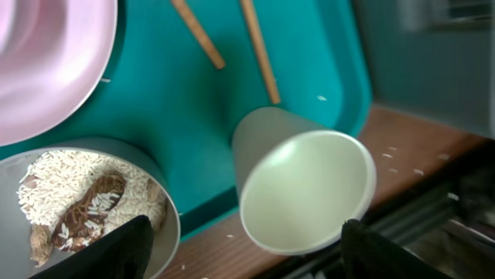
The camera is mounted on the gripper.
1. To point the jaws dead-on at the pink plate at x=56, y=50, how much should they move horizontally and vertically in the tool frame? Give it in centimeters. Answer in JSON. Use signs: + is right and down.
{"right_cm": -11.2, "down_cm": -5.5}
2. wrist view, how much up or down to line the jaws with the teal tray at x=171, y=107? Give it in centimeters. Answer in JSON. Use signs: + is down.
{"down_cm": -1.3}
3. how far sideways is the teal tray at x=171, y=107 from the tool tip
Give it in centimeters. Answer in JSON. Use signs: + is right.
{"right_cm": -5.6}
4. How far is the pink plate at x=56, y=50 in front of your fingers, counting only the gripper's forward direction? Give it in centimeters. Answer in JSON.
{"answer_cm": 8.3}
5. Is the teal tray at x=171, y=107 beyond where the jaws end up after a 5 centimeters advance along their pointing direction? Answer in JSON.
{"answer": true}
